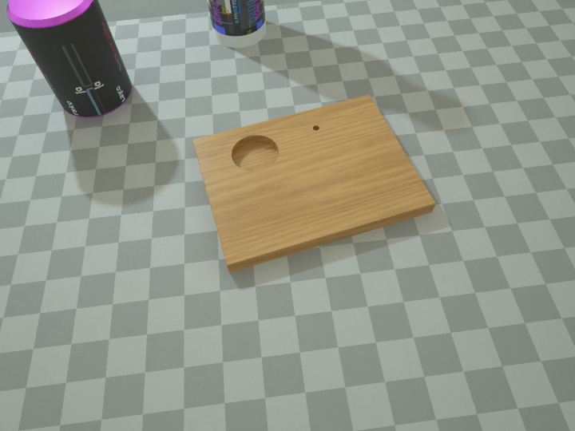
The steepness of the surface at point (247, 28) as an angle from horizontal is 90°.
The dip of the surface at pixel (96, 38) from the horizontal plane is 90°.
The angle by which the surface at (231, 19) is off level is 90°.
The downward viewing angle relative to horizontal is 57°.
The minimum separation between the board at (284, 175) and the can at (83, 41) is 10.0 cm.
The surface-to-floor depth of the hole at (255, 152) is 1.0 cm.
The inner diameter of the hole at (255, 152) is 4.3 cm.
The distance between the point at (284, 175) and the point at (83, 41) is 21.0 cm.
